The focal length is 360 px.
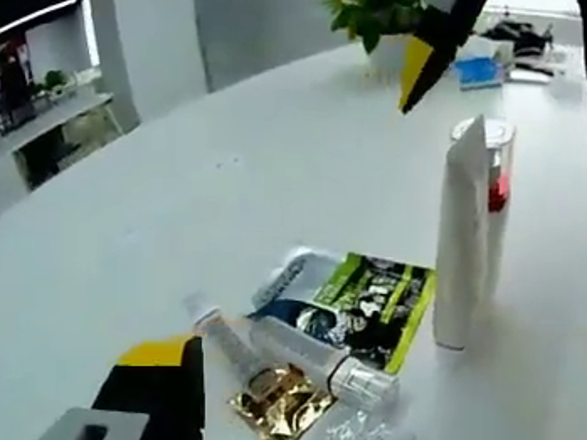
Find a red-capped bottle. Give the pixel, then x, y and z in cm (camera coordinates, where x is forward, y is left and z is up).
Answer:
(498,163), at (18.2, -12.0, 3.2)

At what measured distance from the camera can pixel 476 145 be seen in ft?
0.47

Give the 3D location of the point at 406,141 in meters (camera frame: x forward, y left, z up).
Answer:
(0.559, -0.185, 0.130)

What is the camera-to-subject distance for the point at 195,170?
0.64 m

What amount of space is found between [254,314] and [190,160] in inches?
17.28

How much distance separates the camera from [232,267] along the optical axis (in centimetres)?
39.2

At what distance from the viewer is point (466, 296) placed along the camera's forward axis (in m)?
0.18

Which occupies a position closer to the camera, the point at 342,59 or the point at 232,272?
the point at 232,272

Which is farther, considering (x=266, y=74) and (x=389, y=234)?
(x=266, y=74)

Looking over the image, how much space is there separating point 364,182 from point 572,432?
396 mm

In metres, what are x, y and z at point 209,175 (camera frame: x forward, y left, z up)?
(0.603, 0.148, 0.073)

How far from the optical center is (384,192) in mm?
450

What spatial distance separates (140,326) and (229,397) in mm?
140

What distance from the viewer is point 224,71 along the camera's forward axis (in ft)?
10.61

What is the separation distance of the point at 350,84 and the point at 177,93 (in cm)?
213.7

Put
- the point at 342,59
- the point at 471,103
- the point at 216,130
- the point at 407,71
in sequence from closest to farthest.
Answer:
the point at 407,71 < the point at 471,103 < the point at 216,130 < the point at 342,59

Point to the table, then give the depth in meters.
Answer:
(234,195), 0.524 meters

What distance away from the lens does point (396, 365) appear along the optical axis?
0.25 metres

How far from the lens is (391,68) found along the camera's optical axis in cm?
90.8
